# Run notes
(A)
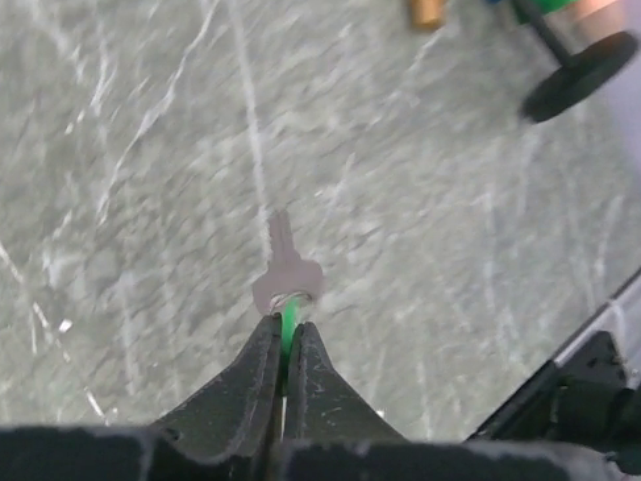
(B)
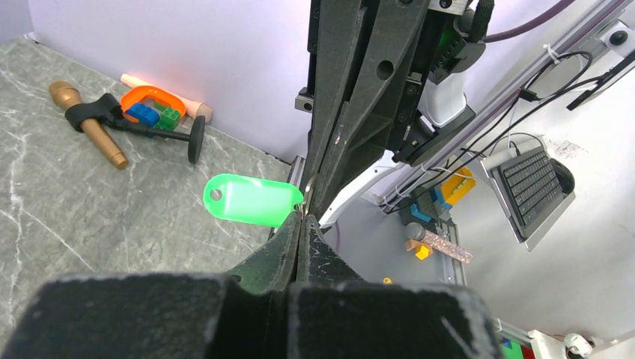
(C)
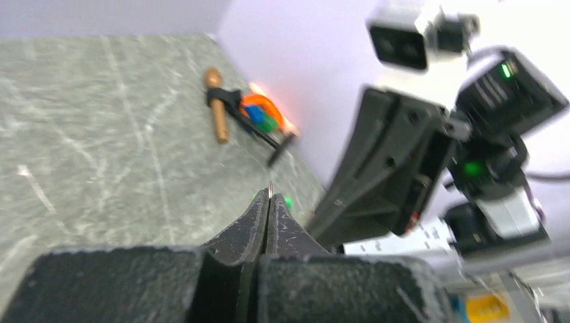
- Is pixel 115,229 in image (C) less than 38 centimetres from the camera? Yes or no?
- No.
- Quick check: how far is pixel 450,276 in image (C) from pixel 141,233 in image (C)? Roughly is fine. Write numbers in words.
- Seventy-seven centimetres.
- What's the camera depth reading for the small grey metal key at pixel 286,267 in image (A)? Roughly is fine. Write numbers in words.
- Forty-two centimetres.
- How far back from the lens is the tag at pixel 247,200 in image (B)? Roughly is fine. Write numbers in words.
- Fifteen centimetres.
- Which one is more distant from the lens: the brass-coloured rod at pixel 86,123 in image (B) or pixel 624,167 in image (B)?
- Pixel 624,167 in image (B).
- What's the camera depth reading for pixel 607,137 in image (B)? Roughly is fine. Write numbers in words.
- Ninety centimetres.
